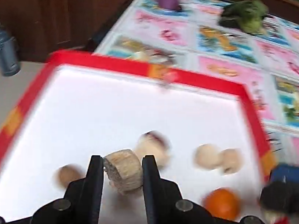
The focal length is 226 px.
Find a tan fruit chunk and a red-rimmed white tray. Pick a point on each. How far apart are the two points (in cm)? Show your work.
Tan fruit chunk: pixel (123, 172), depth ≈ 11.3 cm
Red-rimmed white tray: pixel (200, 81), depth ≈ 27.2 cm
Gap in the image plane ≈ 11.9 cm
Depth gap = 27.2 - 11.3 = 15.9 cm
Total distance = √(gap in the image plane² + depth gap²) = √(11.9² + 15.9²) = 19.9 cm
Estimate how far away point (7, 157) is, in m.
0.186
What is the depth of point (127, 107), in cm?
24.9
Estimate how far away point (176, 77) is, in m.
0.274
